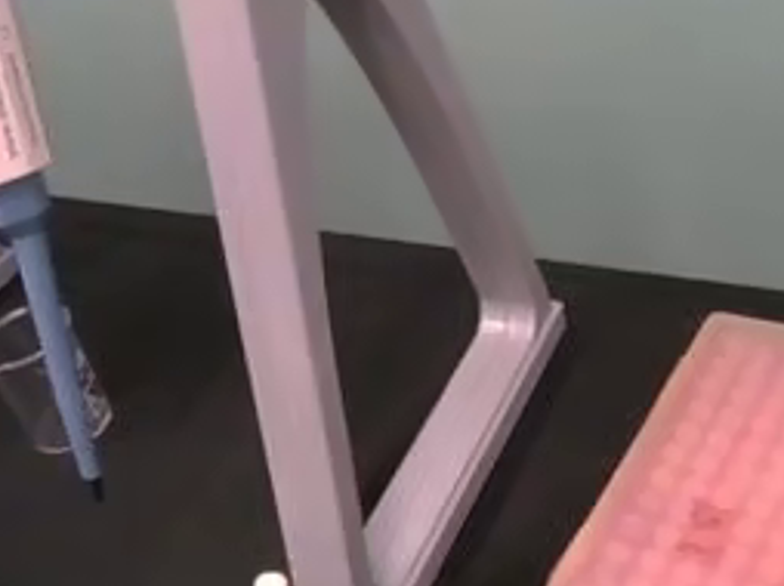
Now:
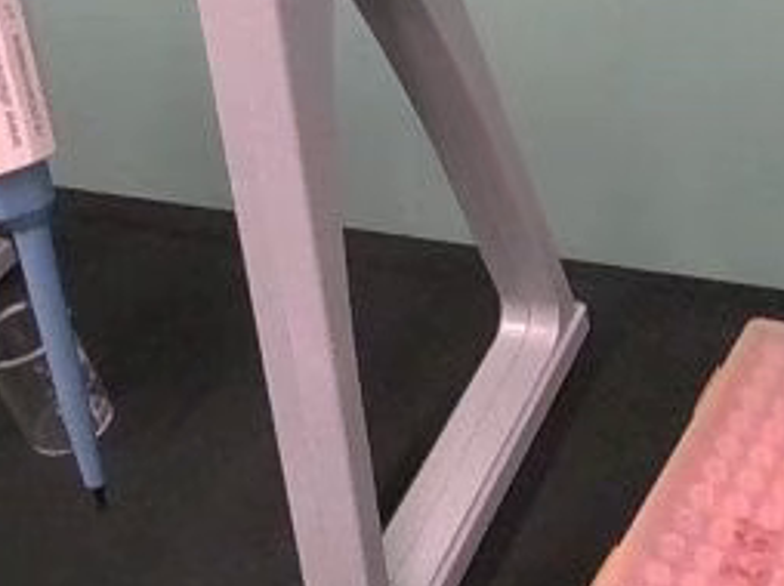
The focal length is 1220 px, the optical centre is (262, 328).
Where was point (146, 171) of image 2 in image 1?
[148, 180]
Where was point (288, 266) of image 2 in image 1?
[267, 267]
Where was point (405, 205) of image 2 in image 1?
[401, 210]
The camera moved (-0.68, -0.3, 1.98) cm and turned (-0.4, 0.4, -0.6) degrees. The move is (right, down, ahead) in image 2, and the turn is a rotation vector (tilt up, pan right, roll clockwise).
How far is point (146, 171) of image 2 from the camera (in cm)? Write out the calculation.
In image 1: (148, 180)
Lens distortion: small
Without the rotation = (148, 180) rotated by (0.4, -0.4, 0.6) degrees = (141, 170)
Shift in x = 141 - 146 = -5 px, too small to triangulate
Depth: about 105.7 cm
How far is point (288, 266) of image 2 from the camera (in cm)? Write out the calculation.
In image 1: (267, 267)
Lens distortion: small
Without the rotation = (267, 267) rotated by (0.4, -0.4, 0.6) degrees = (259, 258)
Shift in x = 259 - 288 = -29 px
Pixels from centre = 259 - 262 = -3 px
Depth = (focal length * move right - pixels from centre * move ahead) / shift = (1220 * (-0.68) - (-3) * 1.98) / (-29) = (-829.6 - (-5.94)) / (-29) = -823.66 / (-29) = 28.4 cm
